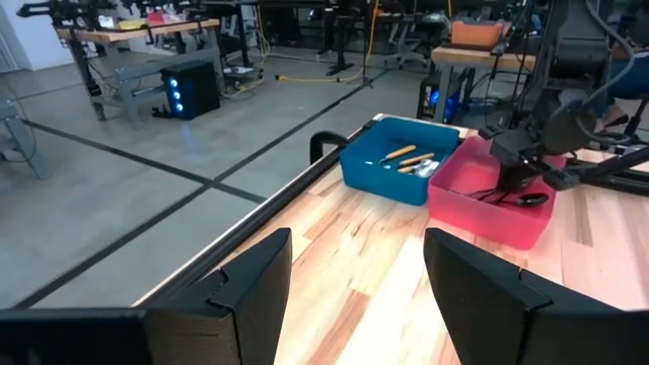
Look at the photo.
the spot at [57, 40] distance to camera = 4902 mm
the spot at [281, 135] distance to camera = 2900 mm
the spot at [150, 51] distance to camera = 3539 mm
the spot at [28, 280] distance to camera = 1557 mm
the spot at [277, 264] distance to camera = 86 mm
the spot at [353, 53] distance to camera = 5405 mm
